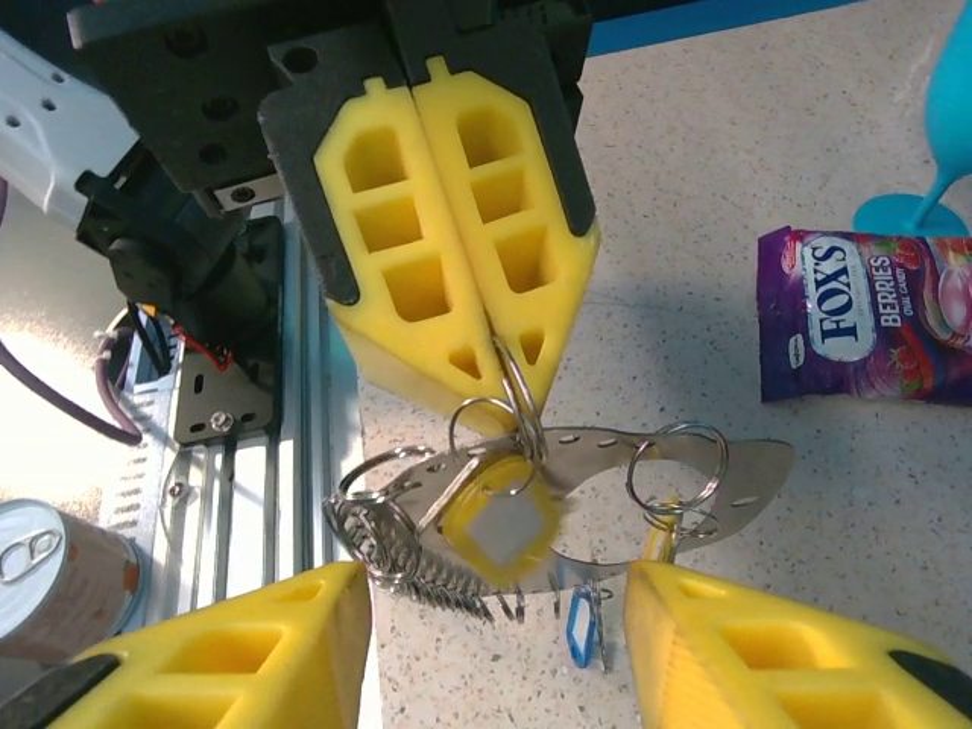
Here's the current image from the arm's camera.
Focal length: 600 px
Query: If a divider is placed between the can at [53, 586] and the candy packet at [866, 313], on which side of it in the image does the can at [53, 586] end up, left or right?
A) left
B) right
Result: A)
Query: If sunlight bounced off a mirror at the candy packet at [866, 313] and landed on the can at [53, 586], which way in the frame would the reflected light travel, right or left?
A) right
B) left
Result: B)
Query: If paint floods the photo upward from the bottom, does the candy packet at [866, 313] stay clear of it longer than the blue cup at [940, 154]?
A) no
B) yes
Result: A)
